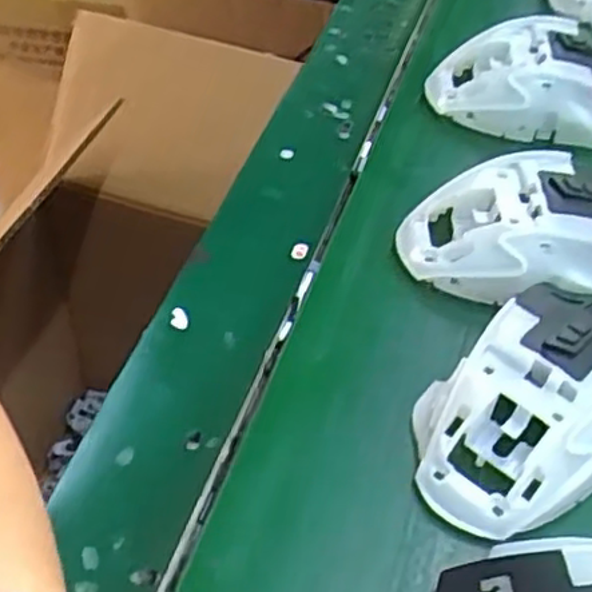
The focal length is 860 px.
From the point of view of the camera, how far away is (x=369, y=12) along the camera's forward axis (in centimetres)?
49.4

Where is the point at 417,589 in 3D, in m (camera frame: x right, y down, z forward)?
(0.040, 0.097, 0.282)

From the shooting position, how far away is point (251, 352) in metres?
0.338

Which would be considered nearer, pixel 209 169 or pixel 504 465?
pixel 504 465

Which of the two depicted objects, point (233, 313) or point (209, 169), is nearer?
point (233, 313)

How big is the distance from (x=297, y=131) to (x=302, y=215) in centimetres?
6.4

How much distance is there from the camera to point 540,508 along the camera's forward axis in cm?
28.6

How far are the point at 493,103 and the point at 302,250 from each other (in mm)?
132

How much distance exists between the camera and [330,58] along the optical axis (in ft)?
1.551

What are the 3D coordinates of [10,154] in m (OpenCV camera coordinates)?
(-0.364, -0.180, 1.112)

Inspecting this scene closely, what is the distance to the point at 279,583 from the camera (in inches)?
11.34

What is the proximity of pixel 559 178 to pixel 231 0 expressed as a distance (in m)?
0.910

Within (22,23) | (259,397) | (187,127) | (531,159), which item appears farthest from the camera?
(22,23)

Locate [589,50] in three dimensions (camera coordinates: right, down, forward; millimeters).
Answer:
(145, -122, 428)

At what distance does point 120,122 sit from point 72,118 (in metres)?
0.055

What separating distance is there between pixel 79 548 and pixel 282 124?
23.6cm

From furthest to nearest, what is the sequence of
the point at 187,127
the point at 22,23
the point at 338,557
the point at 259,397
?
the point at 22,23 > the point at 187,127 > the point at 259,397 > the point at 338,557

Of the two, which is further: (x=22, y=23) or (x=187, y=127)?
(x=22, y=23)

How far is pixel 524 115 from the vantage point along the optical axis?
425 millimetres

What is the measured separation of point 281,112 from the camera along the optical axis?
0.445m

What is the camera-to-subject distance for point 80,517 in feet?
0.956

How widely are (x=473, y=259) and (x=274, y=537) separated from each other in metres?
0.139

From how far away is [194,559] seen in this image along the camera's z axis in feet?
0.948
